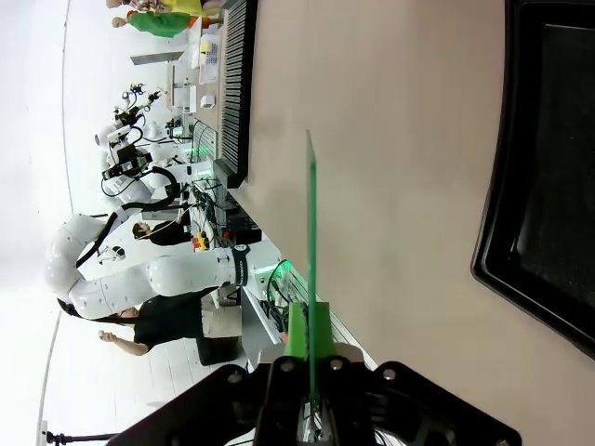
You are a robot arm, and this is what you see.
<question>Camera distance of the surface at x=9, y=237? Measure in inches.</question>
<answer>159.6 in</answer>
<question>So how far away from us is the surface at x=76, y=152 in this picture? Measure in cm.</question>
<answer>419.0 cm</answer>
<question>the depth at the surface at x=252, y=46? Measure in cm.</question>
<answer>63.7 cm</answer>
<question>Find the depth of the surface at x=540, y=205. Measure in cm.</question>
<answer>16.6 cm</answer>
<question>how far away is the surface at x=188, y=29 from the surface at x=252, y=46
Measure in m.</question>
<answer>4.471 m</answer>
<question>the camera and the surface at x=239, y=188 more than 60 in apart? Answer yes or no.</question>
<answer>No</answer>
